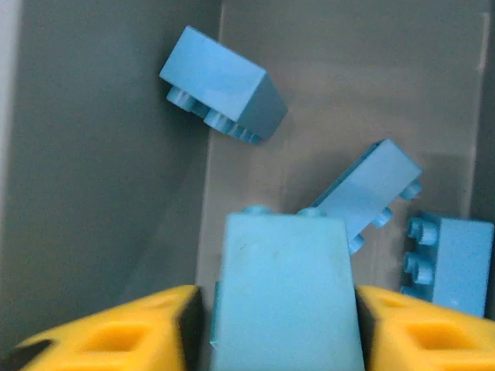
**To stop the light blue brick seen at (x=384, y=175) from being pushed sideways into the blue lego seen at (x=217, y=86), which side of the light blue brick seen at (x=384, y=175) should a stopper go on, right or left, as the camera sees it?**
left

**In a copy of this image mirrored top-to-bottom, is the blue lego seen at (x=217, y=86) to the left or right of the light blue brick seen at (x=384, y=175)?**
left

